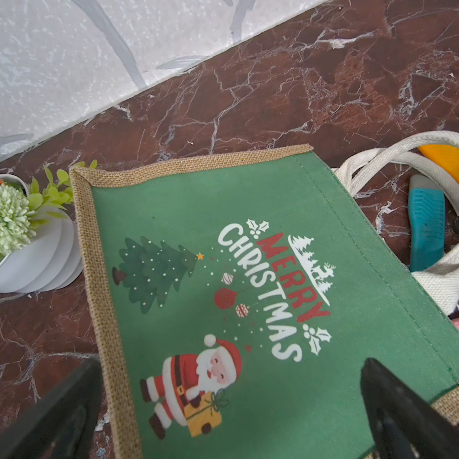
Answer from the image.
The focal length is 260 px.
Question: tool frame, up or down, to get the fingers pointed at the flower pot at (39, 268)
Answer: Down.

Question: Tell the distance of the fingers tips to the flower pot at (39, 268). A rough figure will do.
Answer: Approximately 31 centimeters.

